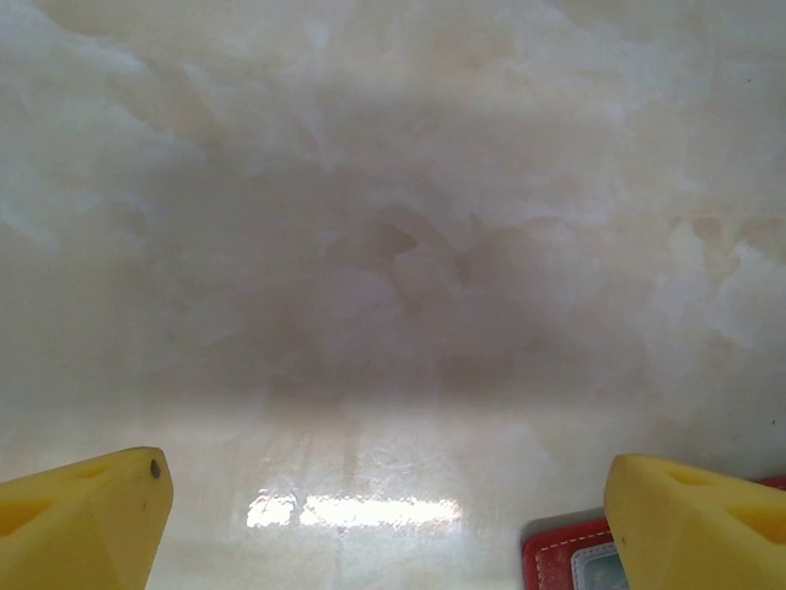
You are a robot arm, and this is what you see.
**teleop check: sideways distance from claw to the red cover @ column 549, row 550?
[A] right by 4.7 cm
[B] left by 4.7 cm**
[A] right by 4.7 cm

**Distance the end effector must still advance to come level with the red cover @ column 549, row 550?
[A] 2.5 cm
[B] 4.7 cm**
[A] 2.5 cm

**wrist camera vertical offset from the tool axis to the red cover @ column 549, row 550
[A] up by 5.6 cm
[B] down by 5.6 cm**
[B] down by 5.6 cm

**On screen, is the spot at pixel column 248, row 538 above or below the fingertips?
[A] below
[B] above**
[A] below

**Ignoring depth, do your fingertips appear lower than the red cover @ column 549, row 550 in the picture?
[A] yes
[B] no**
[B] no

